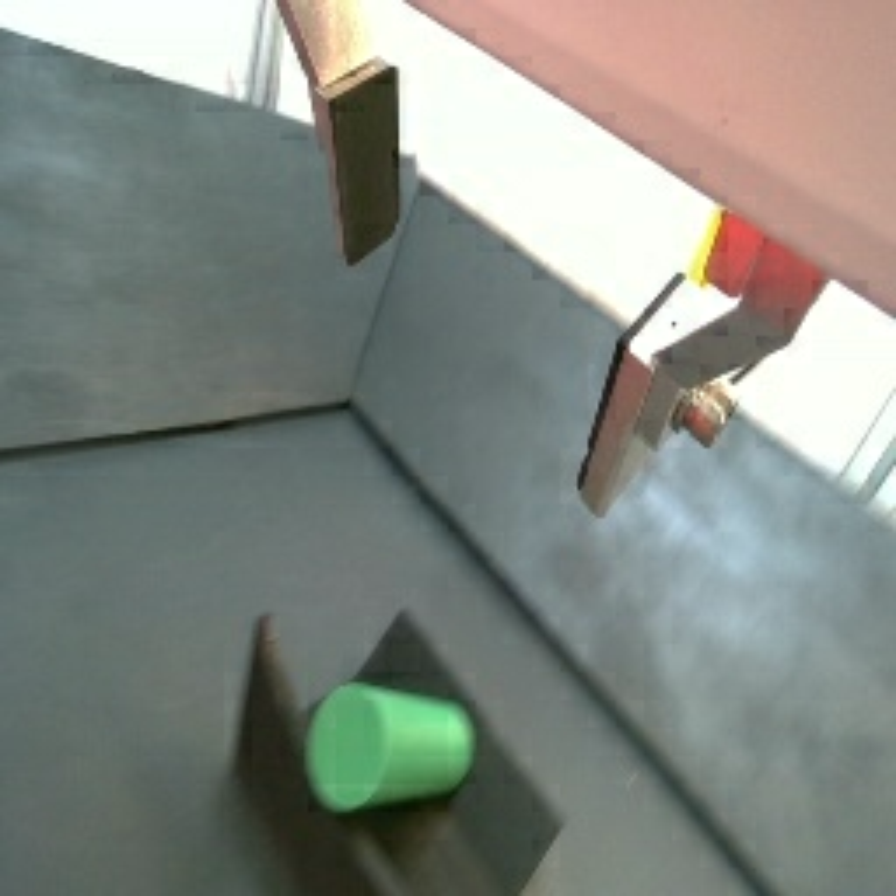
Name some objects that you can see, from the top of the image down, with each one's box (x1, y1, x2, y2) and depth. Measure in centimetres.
1. dark gray open box: [0, 35, 896, 896], 42.4 cm
2. green cup: [304, 682, 476, 812], 19.6 cm

